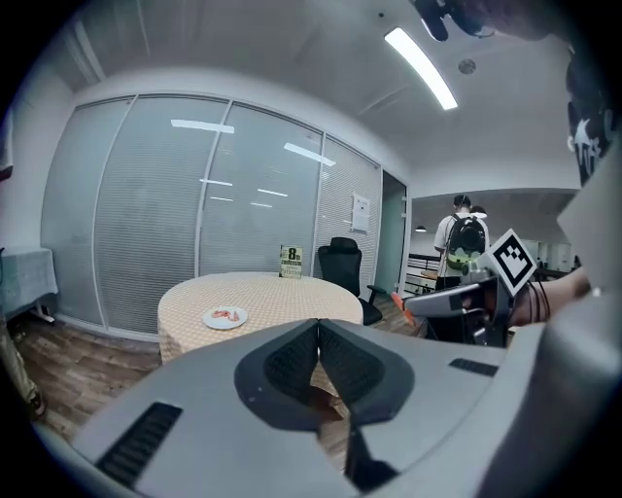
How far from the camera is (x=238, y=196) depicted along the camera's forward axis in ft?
3.793

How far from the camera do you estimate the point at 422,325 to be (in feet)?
0.534

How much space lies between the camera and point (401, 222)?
2566 millimetres

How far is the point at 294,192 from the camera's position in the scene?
1407 mm

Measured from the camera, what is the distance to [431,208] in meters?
2.567

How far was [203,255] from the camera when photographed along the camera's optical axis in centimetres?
105.2

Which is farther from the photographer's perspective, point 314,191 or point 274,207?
point 314,191

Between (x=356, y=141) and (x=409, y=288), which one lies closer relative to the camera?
(x=356, y=141)

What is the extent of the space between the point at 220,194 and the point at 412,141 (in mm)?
3745

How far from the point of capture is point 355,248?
5.144 ft

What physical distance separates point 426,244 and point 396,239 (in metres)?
0.850

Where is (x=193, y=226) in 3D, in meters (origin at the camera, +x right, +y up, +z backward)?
(-0.967, 0.188, -0.997)

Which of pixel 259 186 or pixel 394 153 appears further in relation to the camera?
pixel 394 153

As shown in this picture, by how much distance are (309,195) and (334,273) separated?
869 millimetres

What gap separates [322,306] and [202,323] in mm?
474

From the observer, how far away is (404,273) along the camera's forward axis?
2.561 metres

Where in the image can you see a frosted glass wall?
(146, 195)

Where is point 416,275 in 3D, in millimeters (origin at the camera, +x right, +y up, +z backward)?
(1996, -513, -2470)
